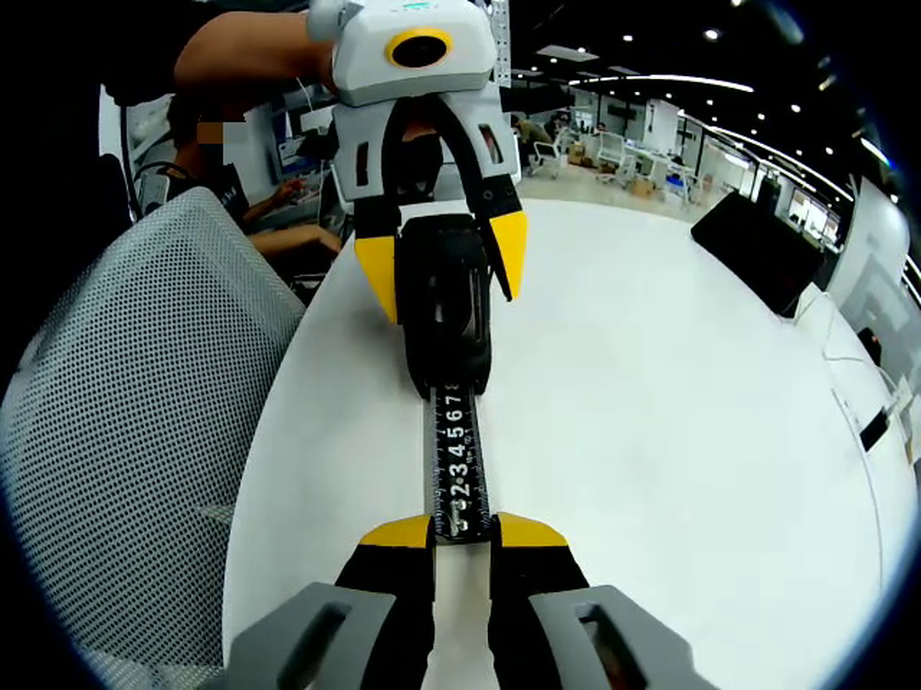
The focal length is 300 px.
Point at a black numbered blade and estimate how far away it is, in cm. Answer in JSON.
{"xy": [458, 480], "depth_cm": 12.7}
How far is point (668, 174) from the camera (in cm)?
281.8
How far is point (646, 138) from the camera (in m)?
3.12
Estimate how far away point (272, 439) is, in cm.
15.6
